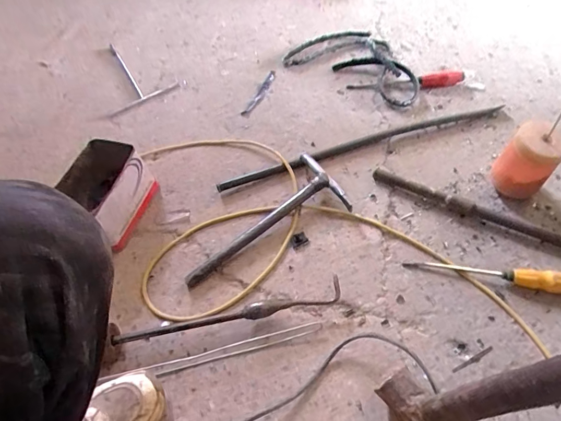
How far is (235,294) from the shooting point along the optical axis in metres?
0.649

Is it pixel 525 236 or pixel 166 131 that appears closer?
pixel 525 236

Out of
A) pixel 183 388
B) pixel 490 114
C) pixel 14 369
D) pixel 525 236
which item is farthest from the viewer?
pixel 490 114

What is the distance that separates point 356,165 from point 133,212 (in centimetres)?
44.2

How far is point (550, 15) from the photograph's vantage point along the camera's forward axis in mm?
994

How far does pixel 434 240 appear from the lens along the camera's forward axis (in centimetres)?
67.0

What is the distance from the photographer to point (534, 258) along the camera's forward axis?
63.4 cm

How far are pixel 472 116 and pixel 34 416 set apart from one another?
2.876 feet

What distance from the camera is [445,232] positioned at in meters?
0.677

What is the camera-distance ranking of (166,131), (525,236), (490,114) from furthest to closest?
(166,131) > (490,114) > (525,236)

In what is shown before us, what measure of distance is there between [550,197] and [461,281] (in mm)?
257

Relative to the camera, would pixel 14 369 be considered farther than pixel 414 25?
No

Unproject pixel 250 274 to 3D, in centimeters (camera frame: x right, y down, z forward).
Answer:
(-5.1, 10.9, 66.9)

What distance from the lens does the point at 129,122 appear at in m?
0.934

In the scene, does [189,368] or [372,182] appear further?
[372,182]

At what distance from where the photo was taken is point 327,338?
58.7 cm

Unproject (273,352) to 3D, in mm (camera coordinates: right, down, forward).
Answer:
(-10, 214, 586)

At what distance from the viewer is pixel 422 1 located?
110.0 centimetres

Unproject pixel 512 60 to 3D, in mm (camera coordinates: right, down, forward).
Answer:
(564, -364, 921)

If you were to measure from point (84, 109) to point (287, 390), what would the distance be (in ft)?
2.601

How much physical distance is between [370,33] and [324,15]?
6.35 inches

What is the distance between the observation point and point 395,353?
1.839 ft

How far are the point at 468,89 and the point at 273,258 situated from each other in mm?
609
